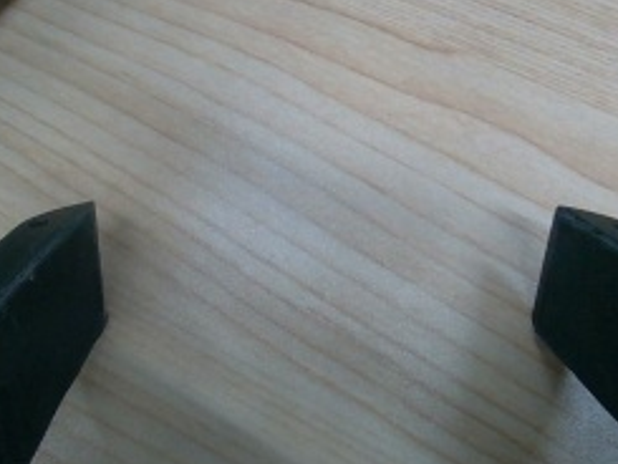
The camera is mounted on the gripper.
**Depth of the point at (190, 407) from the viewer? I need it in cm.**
Looking through the camera, the point at (190, 407) is about 9.3 cm away.

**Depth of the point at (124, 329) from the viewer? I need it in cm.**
Looking through the camera, the point at (124, 329) is about 9.8 cm away.

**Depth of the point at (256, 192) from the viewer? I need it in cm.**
Looking through the camera, the point at (256, 192) is about 11.2 cm away.

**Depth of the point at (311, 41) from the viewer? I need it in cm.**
Looking through the camera, the point at (311, 41) is about 13.2 cm away.

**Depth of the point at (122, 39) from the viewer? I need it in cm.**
Looking through the camera, the point at (122, 39) is about 12.8 cm away.

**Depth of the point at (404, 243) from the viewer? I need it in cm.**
Looking through the camera, the point at (404, 243) is about 11.0 cm away.

